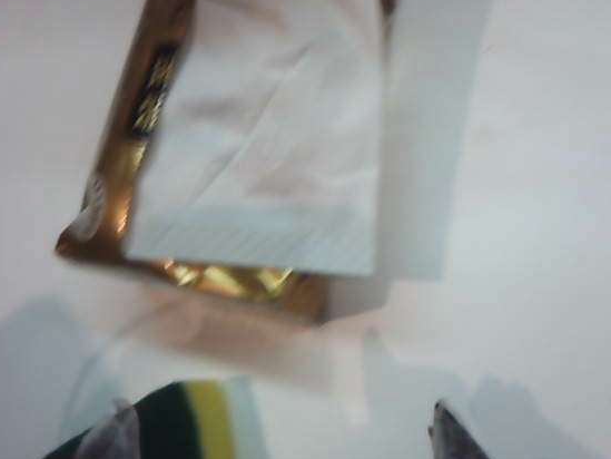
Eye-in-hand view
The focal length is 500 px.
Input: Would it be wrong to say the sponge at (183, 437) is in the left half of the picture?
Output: No.
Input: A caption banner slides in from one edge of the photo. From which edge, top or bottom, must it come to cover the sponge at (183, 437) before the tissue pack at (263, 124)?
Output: Bottom.
